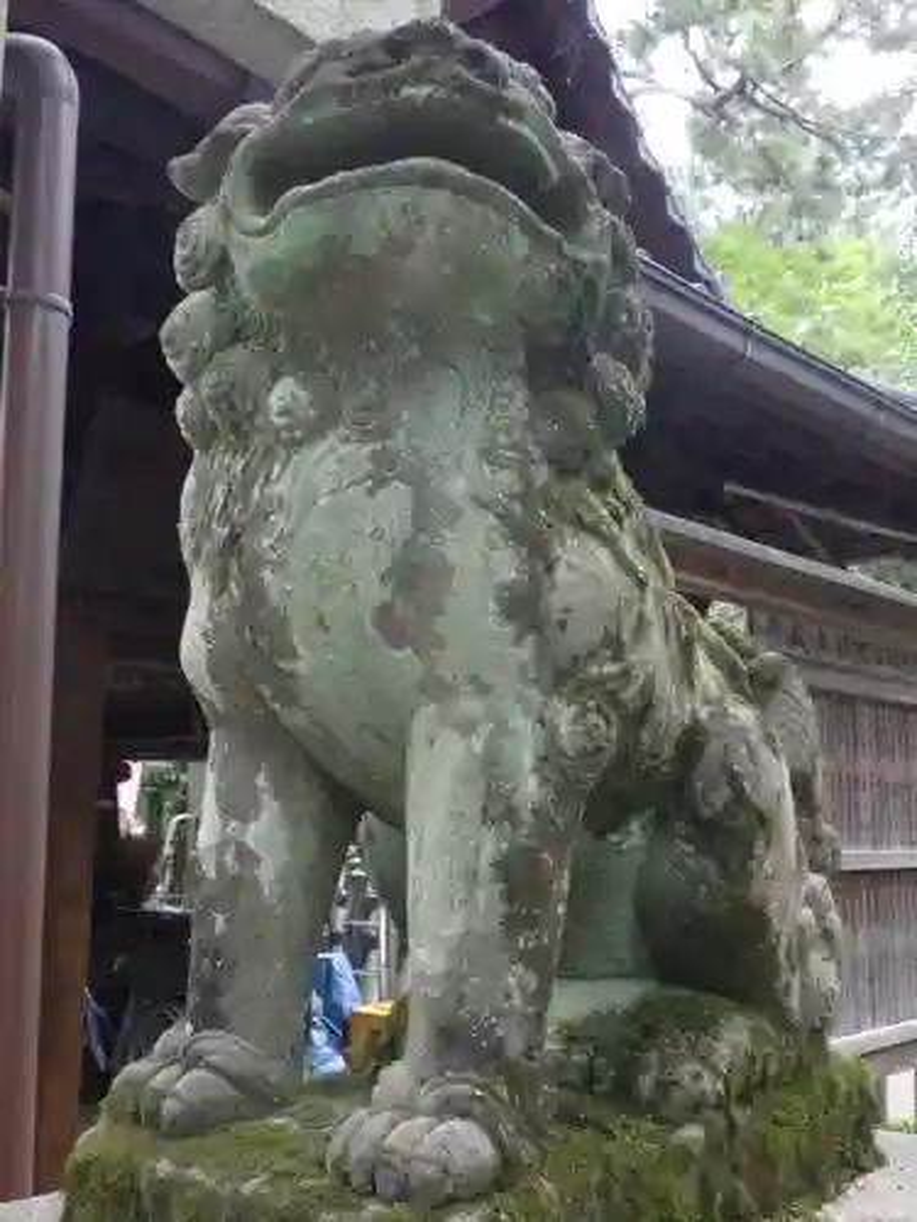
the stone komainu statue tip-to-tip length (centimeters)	88
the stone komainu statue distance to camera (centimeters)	164
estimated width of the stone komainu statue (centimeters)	38
